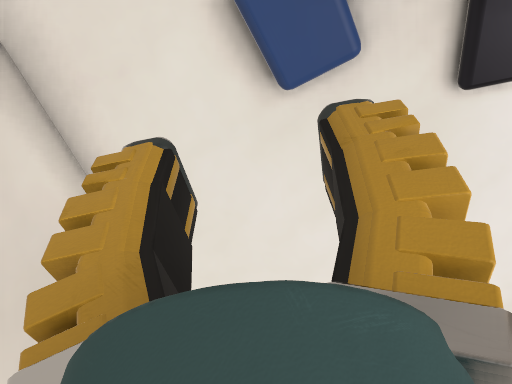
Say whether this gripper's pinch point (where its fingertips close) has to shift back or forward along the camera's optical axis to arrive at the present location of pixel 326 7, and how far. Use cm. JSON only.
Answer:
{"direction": "forward", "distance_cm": 9.8}

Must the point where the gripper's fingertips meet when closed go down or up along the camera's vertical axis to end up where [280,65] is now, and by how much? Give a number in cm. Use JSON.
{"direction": "up", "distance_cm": 7.8}

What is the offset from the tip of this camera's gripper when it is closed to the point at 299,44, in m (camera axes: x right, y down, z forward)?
(0.028, -0.088, 0.111)

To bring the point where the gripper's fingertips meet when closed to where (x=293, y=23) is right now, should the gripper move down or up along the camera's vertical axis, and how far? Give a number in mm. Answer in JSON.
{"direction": "up", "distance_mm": 98}

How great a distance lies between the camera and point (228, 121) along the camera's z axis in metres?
0.29

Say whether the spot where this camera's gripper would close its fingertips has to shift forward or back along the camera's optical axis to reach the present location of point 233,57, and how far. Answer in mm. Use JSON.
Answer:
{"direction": "forward", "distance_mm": 137}

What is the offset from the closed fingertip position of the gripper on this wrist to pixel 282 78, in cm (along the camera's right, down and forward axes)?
(1.9, -7.1, 12.6)

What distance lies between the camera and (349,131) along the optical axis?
9.8 centimetres

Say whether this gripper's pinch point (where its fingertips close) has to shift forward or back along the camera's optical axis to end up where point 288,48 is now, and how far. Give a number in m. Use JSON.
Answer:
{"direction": "forward", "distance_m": 0.113}

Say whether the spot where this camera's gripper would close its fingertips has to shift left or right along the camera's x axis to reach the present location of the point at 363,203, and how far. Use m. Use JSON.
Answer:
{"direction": "right", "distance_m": 0.024}

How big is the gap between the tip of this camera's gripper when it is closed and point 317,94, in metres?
0.18

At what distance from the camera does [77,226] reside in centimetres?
9.4

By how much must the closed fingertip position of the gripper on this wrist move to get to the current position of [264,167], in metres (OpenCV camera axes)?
(0.008, -0.017, 0.198)

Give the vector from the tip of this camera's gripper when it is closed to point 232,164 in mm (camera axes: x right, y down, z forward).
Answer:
(-19, -19, 195)

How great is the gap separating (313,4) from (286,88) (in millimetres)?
54

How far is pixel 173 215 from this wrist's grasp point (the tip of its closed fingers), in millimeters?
28

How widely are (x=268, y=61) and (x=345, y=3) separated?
57mm

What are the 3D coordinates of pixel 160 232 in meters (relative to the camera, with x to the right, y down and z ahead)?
(-0.024, 0.010, 0.091)

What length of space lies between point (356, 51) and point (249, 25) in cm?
7.0

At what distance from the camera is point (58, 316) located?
2.78 inches
